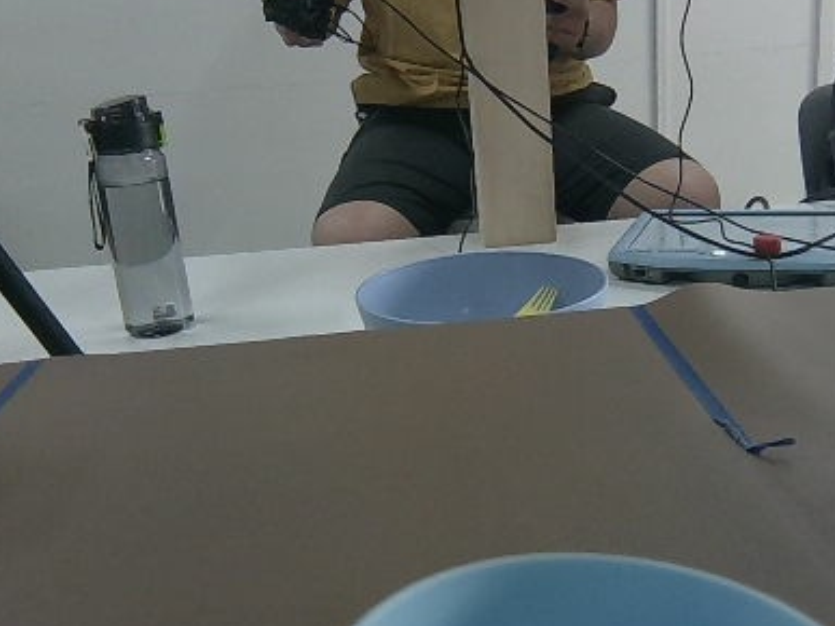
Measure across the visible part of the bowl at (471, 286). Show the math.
Physical size: about 19.6 cm
Edge pixels: (356, 298), (605, 274)
Size in pixels = sqrt((605 - 356)^2 + (298 - 274)^2) = 250 px
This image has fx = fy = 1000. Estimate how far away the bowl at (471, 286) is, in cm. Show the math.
Distance from the camera = focal length * physical size / size in pixels = 1000 * 19.6 / 250 = 78.4 cm
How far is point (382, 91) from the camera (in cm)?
162.3
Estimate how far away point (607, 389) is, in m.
0.558
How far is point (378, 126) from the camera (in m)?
1.587
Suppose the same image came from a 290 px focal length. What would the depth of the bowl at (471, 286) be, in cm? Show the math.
Distance from the camera = focal length * physical size / size in pixels = 290 * 19.6 / 250 = 22.7 cm
